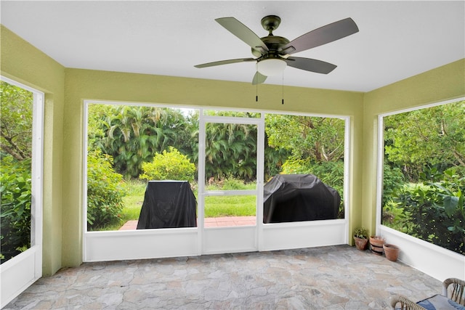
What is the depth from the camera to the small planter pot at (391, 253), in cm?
327.3
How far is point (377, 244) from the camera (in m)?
3.480
